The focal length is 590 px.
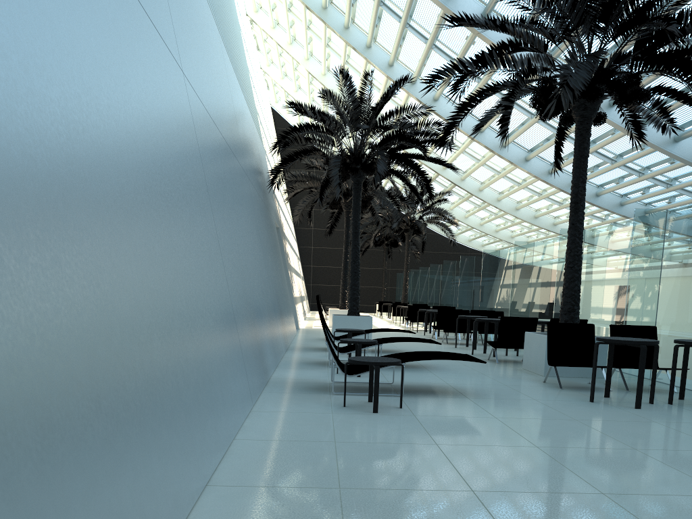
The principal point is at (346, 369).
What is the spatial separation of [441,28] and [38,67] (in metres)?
17.2

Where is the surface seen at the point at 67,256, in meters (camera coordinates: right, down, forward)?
(-1.02, -0.41, 2.16)

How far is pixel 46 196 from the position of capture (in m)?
2.08

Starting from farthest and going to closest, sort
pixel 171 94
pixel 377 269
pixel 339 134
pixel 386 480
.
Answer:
pixel 377 269 → pixel 339 134 → pixel 171 94 → pixel 386 480

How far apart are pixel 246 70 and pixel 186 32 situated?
39.7 feet

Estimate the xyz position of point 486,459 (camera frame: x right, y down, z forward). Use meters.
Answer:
(1.03, 0.67, 4.34)

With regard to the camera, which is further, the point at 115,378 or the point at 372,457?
the point at 372,457

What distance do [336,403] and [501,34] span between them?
12.3 m

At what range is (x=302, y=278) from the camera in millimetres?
35212

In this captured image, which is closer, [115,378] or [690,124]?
[115,378]

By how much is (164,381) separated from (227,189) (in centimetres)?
480

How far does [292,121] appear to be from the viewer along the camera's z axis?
37646mm

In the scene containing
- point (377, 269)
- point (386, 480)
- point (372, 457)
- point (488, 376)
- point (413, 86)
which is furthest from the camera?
point (377, 269)

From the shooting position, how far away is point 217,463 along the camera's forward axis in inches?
155

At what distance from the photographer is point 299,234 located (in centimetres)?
3910

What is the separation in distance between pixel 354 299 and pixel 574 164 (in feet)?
22.4

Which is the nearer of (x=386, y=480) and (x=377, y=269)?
(x=386, y=480)

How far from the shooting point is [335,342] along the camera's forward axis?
571 inches

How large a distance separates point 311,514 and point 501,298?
49.5 ft

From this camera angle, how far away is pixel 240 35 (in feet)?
56.3

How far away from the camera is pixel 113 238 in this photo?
8.88 feet

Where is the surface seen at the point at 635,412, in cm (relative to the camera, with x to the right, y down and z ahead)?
(318, 48, 648)

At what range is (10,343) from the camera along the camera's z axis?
167 centimetres
